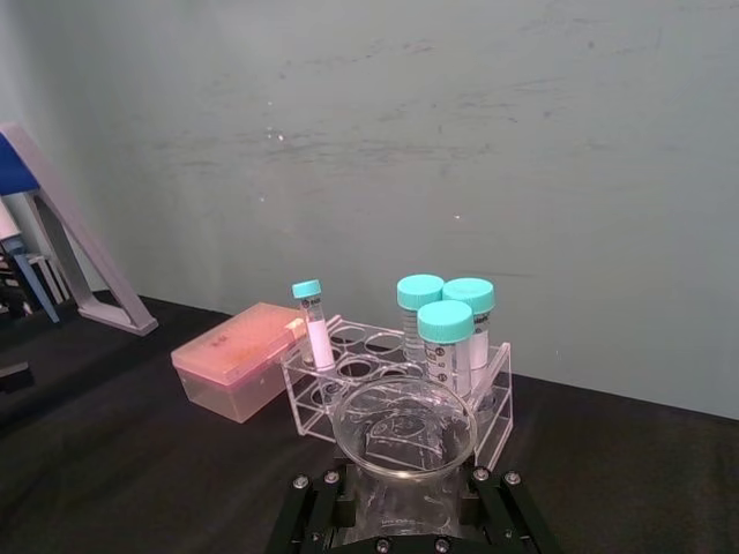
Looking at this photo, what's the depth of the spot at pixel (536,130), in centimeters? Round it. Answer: Around 58cm.
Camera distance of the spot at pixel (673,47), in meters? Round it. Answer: 0.48m.
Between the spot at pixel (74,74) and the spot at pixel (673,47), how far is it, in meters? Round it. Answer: Best guess: 1.18m.
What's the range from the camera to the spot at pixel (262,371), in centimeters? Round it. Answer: I'd say 41cm.
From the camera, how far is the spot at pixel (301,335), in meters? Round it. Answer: Looks like 0.45m.
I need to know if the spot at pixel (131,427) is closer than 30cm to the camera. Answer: No.
